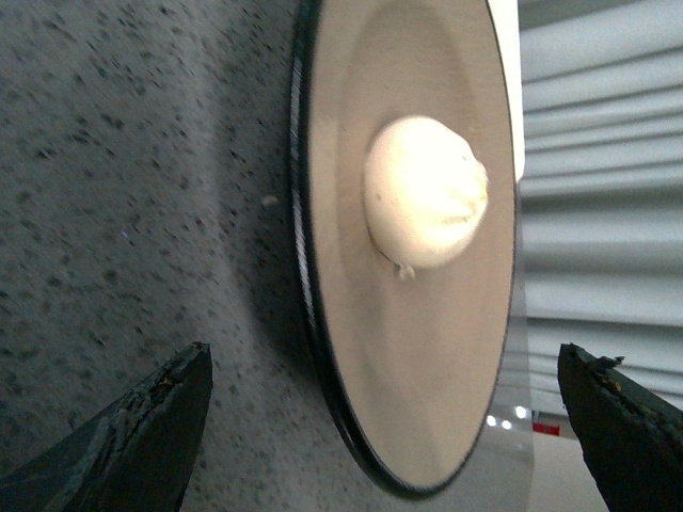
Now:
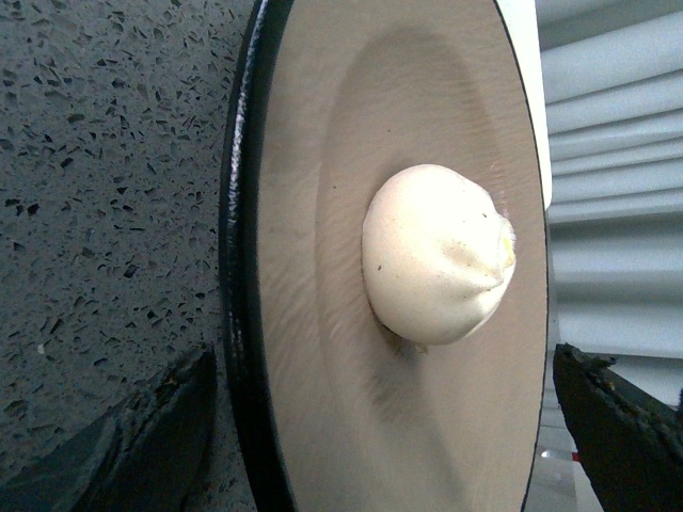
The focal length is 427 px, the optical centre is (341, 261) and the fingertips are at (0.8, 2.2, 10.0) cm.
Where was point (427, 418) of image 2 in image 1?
[411, 332]
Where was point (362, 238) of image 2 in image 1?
[363, 174]
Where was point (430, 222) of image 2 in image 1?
[420, 160]
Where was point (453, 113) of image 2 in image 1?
[439, 77]
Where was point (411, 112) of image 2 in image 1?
[404, 73]
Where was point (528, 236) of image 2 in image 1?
[501, 194]
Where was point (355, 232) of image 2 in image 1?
[358, 168]
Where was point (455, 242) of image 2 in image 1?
[439, 178]
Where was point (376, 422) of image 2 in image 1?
[370, 329]
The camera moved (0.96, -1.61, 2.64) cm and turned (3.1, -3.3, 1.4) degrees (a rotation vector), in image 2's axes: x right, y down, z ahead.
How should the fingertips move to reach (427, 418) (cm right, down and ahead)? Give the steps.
Same point in image 1: (411, 332)
Lens distortion: small
Without the rotation = (411, 332) rotated by (-3.1, 3.3, -1.4) degrees = (439, 355)
Parallax in y = 355 − 418 = -63 px
Pixels from centre = 355 − 261 = 94 px
Depth = (focal length × move down − pixels from centre × move ahead) ÷ parallax = (427 × (-1.61) − 94 × 2.64) ÷ (-63) = (-687.47 − 248.16) ÷ (-63) = -935.63 ÷ (-63) = 14.9 cm
Right of the camera = (x − centre x) × depth ÷ focal length = (427 − 341) × 14.9 ÷ 427 = 3.0 cm
Down from the camera = (y − centre y) × depth ÷ focal length = (418 − 261) × 14.9 ÷ 427 = 5.5 cm
Offset = (right, down, depth) − fingertips = (3.0, 5.5, 14.9) − (0.8, 2.2, 10.0) = (2.2, 3.3, 4.9) cm
If I closed now, would that point be between the fingertips? no
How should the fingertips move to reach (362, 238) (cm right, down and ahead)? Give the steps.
Same point in image 1: (363, 174)
Lens distortion: small
Without the rotation = (363, 174) rotated by (-3.1, 3.3, -1.4) degrees = (386, 197)
Parallax in y = 197 − 238 = -41 px
Pixels from centre = 197 − 261 = -64 px
Depth = (focal length × move down − pixels from centre × move ahead) ÷ parallax = (427 × (-1.61) − (-64) × 2.64) ÷ (-41) = (-687.47 − (-168.96)) ÷ (-41) = -518.51 ÷ (-41) = 12.6 cm
Right of the camera = (x − centre x) × depth ÷ focal length = (362 − 341) × 12.6 ÷ 427 = 0.6 cm
Down from the camera = (y − centre y) × depth ÷ focal length = (238 − 261) × 12.6 ÷ 427 = -0.7 cm
Offset = (right, down, depth) − fingertips = (0.6, -0.7, 12.6) − (0.8, 2.2, 10.0) = (-0.2, -2.9, 2.6) cm
If I closed now, would that point be between the fingertips? no
